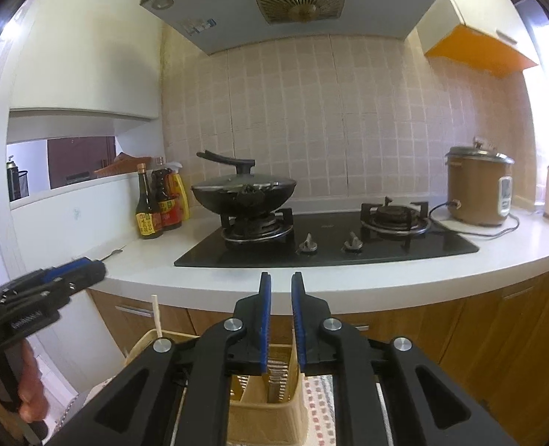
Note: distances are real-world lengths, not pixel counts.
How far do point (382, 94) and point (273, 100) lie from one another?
44.6 cm

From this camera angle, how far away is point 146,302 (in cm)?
45.2

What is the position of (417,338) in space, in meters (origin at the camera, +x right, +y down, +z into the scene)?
(0.301, 0.243, 0.366)

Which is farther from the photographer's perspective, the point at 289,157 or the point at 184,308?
the point at 289,157

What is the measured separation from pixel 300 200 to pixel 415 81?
2.414 feet

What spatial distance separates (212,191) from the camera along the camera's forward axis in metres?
0.545

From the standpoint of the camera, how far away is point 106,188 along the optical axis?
24.54 inches

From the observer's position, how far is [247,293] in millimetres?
374

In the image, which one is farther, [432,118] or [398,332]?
[432,118]

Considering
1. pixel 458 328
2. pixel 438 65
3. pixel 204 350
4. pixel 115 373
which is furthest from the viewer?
pixel 438 65

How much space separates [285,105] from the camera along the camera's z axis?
0.824 metres

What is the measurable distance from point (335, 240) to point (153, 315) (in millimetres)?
484

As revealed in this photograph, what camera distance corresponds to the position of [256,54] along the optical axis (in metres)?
0.774

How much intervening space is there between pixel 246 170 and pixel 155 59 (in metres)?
0.821

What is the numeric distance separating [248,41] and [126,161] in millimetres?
720

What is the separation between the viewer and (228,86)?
83.3 cm

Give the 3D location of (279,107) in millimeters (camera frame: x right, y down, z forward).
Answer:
(18, -459, 830)

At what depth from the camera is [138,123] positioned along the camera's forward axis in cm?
87.2

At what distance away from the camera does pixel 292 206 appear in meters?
0.901

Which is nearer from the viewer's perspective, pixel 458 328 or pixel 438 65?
pixel 458 328

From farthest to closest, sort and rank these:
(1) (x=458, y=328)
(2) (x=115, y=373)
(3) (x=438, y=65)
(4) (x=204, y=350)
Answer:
(3) (x=438, y=65) > (2) (x=115, y=373) > (1) (x=458, y=328) > (4) (x=204, y=350)

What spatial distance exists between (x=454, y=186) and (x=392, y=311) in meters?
0.528

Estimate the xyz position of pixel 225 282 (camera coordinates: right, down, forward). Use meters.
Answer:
(-0.092, 0.110, 0.409)
